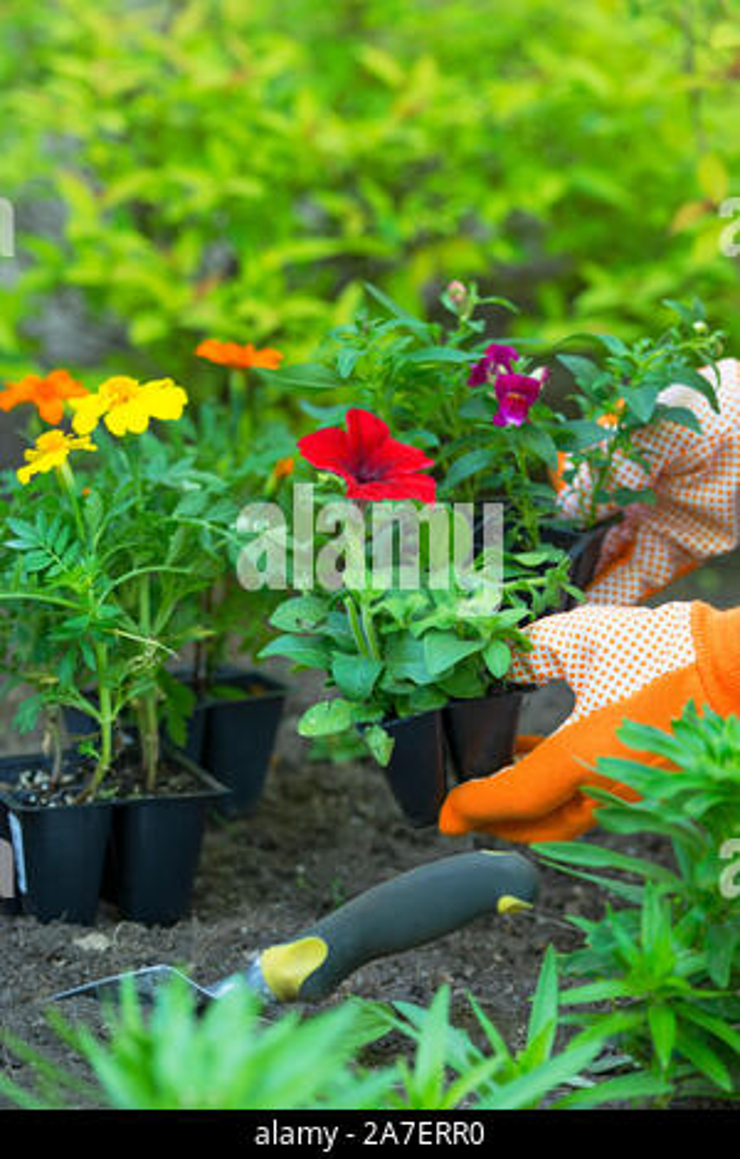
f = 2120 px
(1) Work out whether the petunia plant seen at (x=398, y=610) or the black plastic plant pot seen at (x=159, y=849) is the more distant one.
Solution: black plastic plant pot
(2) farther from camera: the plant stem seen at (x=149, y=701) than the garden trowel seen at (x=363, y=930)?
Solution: Yes
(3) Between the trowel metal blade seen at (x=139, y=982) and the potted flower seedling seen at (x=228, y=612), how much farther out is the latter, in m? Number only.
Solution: 0.223
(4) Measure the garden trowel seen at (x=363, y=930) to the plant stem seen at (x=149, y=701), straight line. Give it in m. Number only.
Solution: 0.209
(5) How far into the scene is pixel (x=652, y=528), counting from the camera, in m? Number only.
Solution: 1.096
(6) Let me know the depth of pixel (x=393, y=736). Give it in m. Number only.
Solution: 0.975
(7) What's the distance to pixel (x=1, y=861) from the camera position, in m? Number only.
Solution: 1.083
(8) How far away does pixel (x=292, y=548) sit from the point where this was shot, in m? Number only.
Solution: 1.056
